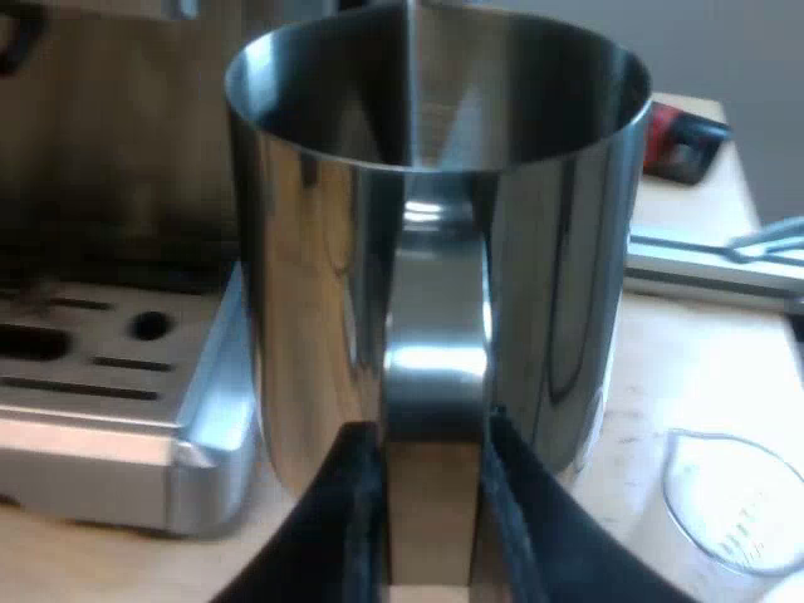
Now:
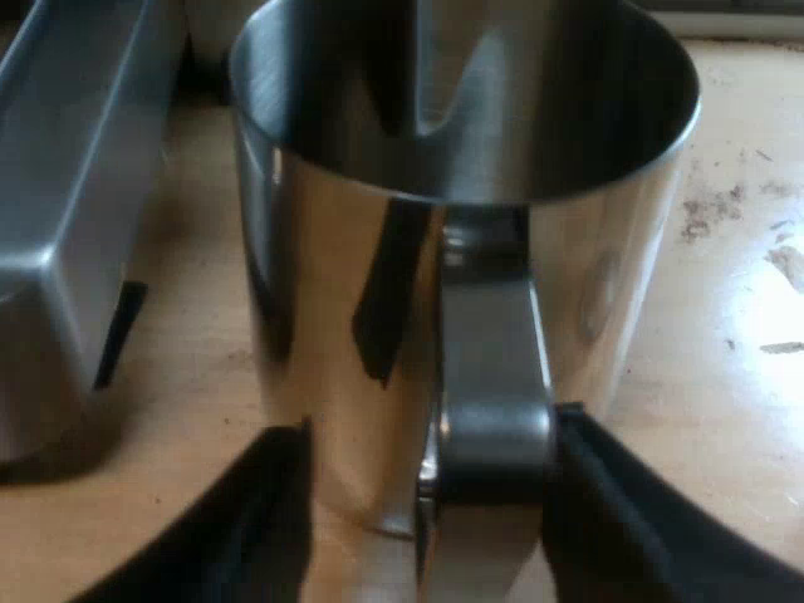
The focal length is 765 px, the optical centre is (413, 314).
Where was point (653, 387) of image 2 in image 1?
hidden
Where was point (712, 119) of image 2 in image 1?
[619, 358]
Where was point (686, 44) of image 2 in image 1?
[621, 294]
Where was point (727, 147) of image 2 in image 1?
[622, 381]
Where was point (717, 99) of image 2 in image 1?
[628, 342]
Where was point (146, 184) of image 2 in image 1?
hidden
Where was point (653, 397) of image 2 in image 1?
hidden
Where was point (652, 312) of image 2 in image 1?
hidden
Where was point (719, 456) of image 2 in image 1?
hidden
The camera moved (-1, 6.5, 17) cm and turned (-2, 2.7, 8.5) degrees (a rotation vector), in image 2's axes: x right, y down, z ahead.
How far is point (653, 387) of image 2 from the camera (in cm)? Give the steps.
Same point in image 1: hidden, so can't triangulate
Estimated depth ≈ 19.6 cm
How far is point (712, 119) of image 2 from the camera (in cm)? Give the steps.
Same point in image 1: (619, 358)
Lens distortion: small
Without the rotation = (619, 358) rotated by (2, -2.7, -8.5) degrees = (583, 303)
Shift in y = 303 − 119 = 184 px
Pixels from centre = 303 − 314 = -11 px
Depth = (focal length × move down − pixels from centre × move ahead) / shift = (765 × 6.5 − (-11) × 17) / 184 = (4972.5 − (-187)) / 184 = 5159.5 / 184 = 28.0 cm
